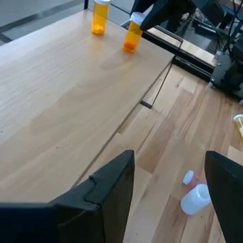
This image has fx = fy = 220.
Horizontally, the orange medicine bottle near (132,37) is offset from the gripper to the left.
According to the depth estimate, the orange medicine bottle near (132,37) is 35.6 cm from the camera.
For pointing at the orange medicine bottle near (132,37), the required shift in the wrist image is up.
